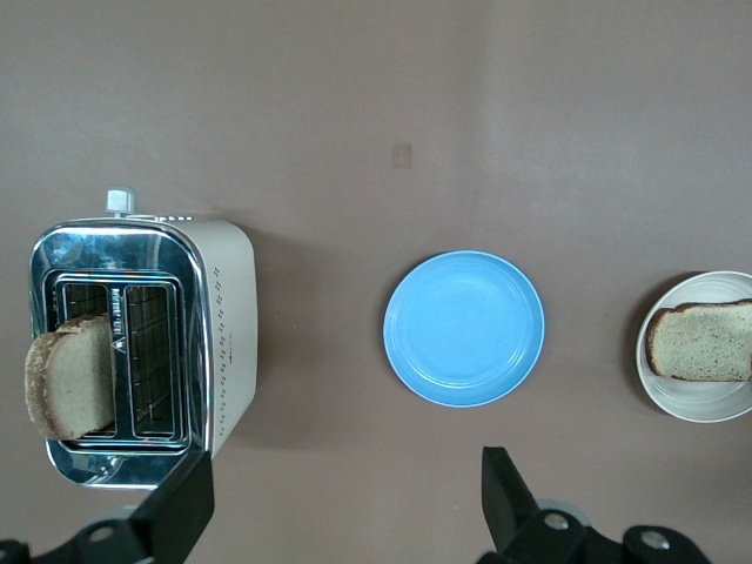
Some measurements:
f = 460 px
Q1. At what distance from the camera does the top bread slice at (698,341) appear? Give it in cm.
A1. Roughly 56.7 cm.

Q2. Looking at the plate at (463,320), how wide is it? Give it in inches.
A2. The plate at (463,320): about 7.8 in.

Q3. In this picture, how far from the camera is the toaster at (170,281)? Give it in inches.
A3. That's 15.1 in.

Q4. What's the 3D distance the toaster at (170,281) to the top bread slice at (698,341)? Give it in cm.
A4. Approximately 61.0 cm.

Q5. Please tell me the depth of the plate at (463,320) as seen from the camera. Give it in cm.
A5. Estimated at 57.4 cm.

